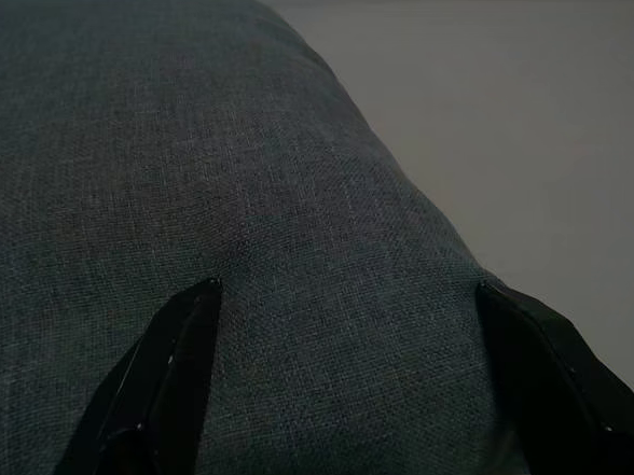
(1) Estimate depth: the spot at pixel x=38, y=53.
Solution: Looks like 189 millimeters.
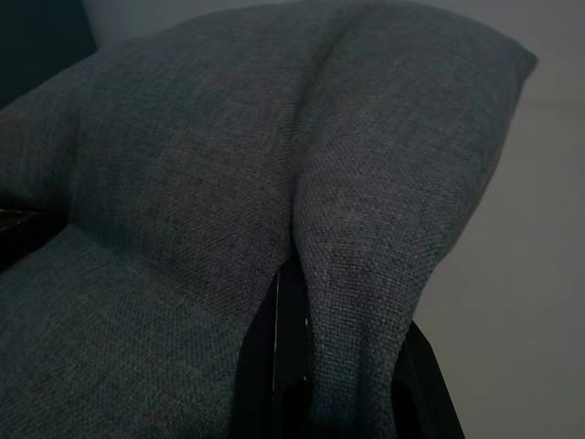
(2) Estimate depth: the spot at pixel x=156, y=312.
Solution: Looks like 103 millimeters.
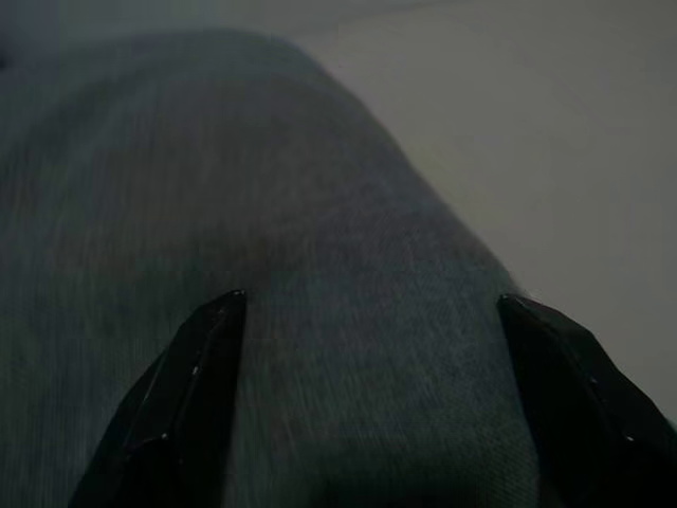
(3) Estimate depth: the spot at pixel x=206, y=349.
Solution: Looks like 81 millimeters.
